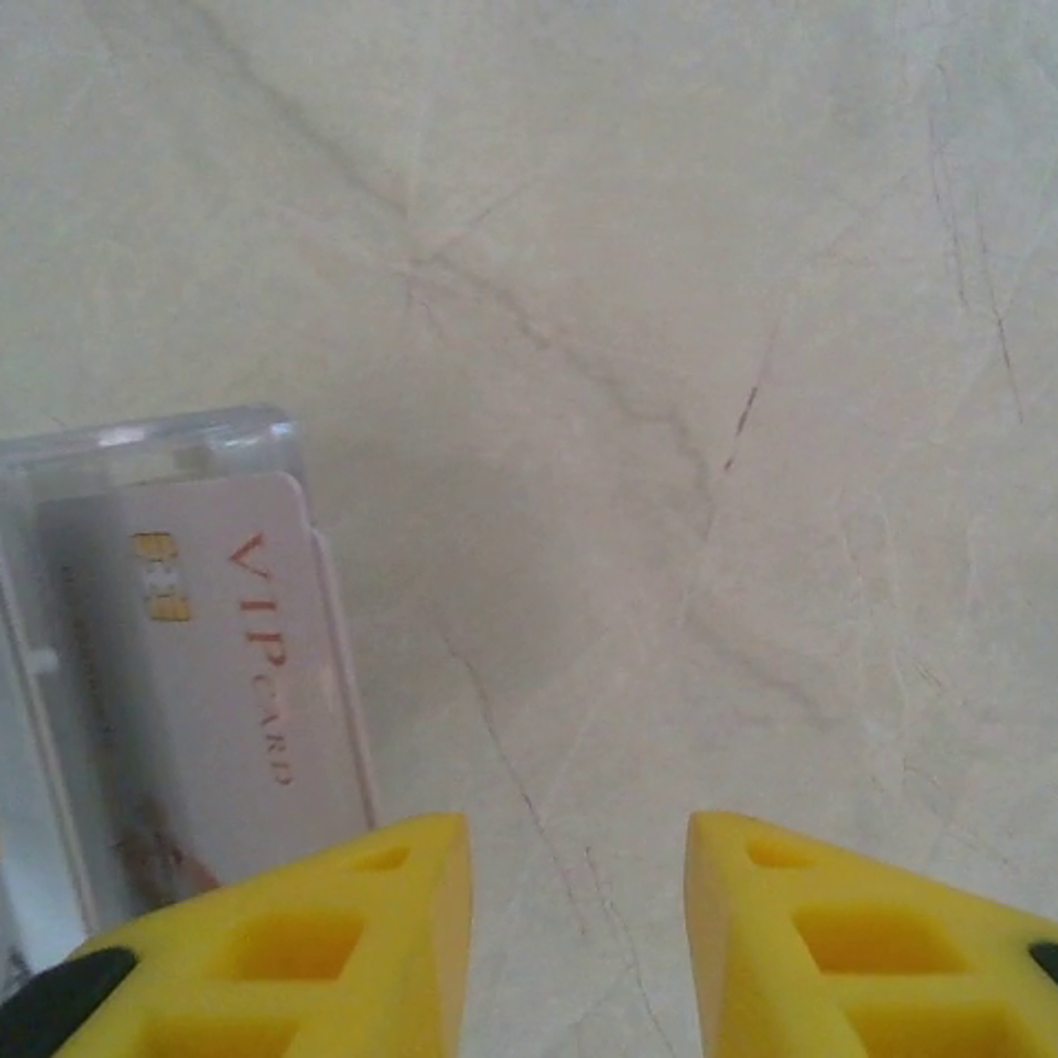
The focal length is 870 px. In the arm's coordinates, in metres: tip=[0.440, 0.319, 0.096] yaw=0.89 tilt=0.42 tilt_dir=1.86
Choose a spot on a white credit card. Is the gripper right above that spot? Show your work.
White credit card: pixel (210, 549)
Going straight down, the gripper lands at: (479, 670)
Gap right in the picture: about -0.038 m
Gap up in the picture: about 0.032 m
Picture right, in the arm's axes = (cos(yaw), sin(yaw)) = (cos(0.89), sin(0.89)) = (0.629, 0.777)
Picture up, in the arm's axes = (-sin(yaw), cos(yaw)) = (-0.777, 0.629)
Move = gap right * picture right + gap up * picture up = -0.038 * (0.629, 0.777) + 0.032 * (-0.777, 0.629) = (-0.049, -0.009) m
Goal = tip + move = (0.440, 0.319) + (-0.049, -0.009) = (0.391, 0.310) m
Distance to move = sqrt((-0.049)^2 + (-0.009)^2) = 0.050 m
Lined up (within 0.02 m)? 0.050 >= 0.02, so no
